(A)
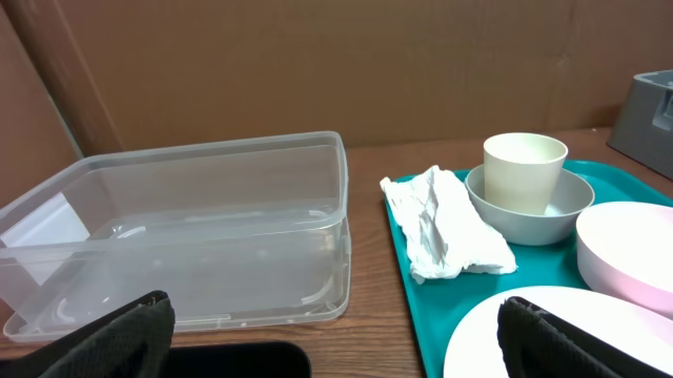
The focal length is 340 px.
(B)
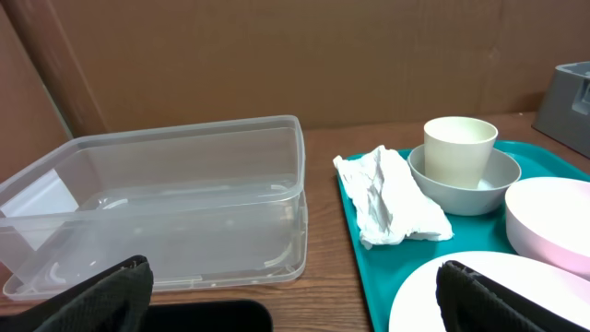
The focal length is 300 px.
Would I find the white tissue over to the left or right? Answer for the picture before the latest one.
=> Right
